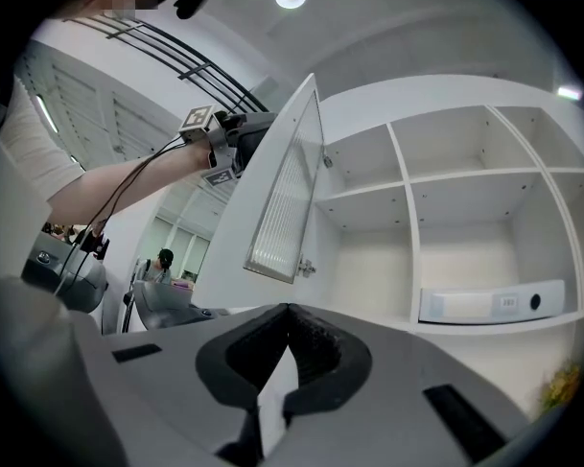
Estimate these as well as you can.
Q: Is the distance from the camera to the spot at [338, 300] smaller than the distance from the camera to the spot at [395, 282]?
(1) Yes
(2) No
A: 2
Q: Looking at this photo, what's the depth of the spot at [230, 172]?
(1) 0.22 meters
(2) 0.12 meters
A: 1
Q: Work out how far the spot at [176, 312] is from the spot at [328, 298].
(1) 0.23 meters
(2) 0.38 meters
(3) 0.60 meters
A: 3
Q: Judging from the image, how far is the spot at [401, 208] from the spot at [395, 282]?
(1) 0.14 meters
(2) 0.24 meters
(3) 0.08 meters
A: 2
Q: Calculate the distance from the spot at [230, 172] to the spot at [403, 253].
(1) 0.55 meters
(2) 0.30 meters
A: 1
